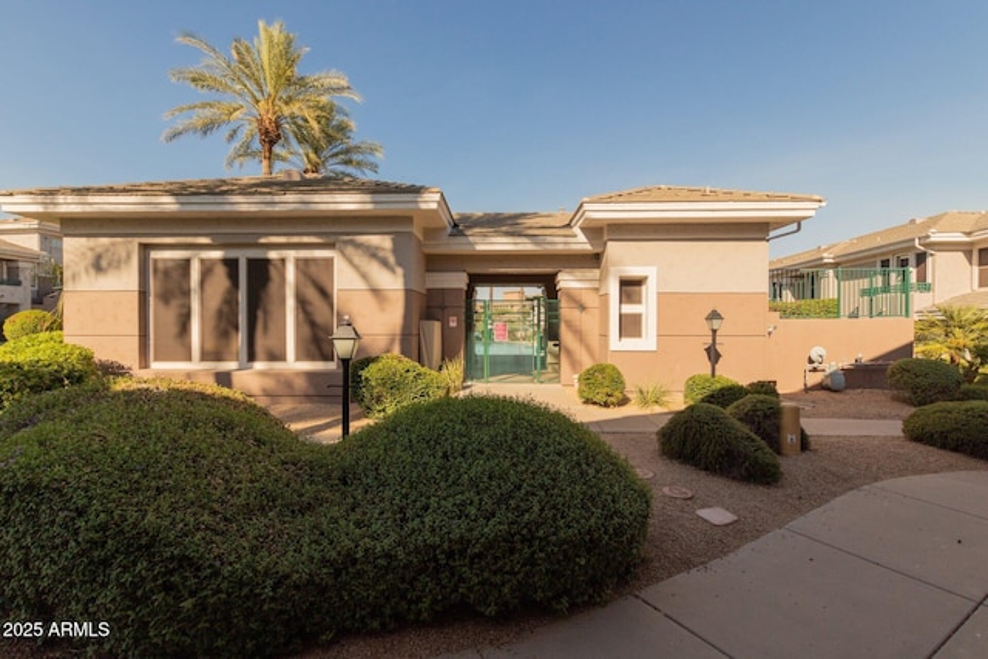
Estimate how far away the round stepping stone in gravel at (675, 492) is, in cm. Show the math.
Edge pixels: (661, 490), (693, 495)
Physical span ≈ 32.1 cm
Span in pixels = √((693 - 661)² + (495 - 490)²) = 32 px
Focal length ≈ 440 px
Distance from the camera = focal length × physical span / span in pixels = 440 × 32.1 / 32 = 441.4 cm
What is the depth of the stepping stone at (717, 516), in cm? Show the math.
Edge pixels: (696, 510), (738, 518)
Physical span ≈ 37.7 cm
Span in pixels = √((738 - 696)² + (518 - 510)²) = 43 px
Distance from the camera = focal length × physical span / span in pixels = 440 × 37.7 / 43 = 385.8 cm
